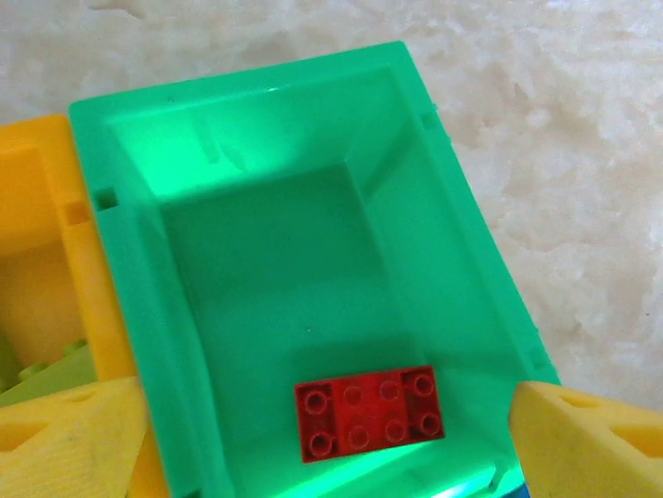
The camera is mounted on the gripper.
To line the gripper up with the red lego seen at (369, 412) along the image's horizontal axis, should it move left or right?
right

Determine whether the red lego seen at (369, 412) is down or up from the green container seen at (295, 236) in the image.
down

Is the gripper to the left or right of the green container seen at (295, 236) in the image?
right

